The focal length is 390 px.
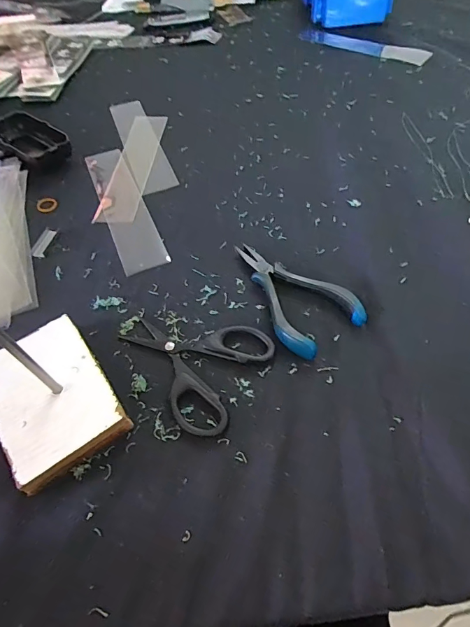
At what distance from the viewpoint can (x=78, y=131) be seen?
470 mm

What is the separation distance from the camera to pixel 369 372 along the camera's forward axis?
271 millimetres

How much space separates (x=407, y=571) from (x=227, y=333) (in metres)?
0.18

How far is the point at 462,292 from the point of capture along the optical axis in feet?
1.00

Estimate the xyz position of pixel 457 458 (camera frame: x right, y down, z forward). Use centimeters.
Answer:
(13.1, 8.5, 23.2)

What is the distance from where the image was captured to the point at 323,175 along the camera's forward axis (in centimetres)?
40.7

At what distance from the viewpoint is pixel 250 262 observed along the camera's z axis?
0.33 m

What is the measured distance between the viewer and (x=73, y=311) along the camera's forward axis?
1.037 ft

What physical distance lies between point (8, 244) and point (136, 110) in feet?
0.85

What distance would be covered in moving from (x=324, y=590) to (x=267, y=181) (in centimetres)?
34.8

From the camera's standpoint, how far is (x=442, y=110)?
471 millimetres

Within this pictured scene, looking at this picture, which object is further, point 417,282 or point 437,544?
point 417,282

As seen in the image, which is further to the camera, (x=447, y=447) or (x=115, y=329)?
(x=115, y=329)

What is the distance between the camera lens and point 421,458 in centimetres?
23.4

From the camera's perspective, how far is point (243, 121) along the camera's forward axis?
48.1 centimetres

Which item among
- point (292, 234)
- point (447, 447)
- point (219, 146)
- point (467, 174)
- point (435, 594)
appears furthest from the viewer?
point (219, 146)

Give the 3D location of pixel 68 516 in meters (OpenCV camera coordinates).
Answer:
(-0.096, 0.117, 0.227)

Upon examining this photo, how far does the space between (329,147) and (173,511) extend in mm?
388

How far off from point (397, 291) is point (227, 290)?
0.13 meters

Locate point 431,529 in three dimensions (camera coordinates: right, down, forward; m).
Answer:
(0.106, 0.116, 0.213)

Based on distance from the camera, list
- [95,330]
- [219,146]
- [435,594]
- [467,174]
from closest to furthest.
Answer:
[435,594] < [95,330] < [467,174] < [219,146]

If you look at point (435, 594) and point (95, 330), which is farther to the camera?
point (95, 330)

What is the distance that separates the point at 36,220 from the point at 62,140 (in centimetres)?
12.2
